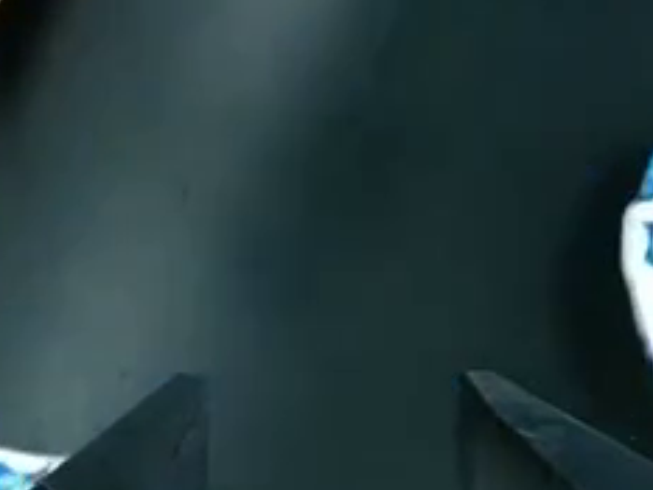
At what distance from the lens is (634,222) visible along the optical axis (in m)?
0.341

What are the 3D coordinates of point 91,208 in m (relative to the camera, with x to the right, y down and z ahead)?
(-0.094, -0.014, 0.360)

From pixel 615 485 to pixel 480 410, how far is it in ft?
0.086

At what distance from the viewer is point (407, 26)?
0.405 metres

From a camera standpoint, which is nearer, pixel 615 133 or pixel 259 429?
pixel 259 429

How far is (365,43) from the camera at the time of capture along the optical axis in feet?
1.311

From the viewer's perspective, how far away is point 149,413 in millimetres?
90

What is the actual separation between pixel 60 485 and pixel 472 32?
1.195 feet

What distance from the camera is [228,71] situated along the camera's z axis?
1.269 ft

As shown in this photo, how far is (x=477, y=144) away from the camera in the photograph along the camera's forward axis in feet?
1.285

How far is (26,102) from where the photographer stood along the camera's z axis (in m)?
0.370

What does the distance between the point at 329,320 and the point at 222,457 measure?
0.220ft

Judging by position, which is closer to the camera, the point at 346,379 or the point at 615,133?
the point at 346,379

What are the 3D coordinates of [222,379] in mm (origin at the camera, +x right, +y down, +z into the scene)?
(-40, 51, 346)

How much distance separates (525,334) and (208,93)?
16.2 centimetres

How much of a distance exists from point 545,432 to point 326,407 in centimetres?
26.3

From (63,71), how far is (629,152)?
24.2 cm

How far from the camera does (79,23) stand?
384 mm

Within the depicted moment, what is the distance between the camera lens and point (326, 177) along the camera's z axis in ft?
1.239

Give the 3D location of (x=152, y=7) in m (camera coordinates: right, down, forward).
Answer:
(-0.075, -0.102, 0.391)
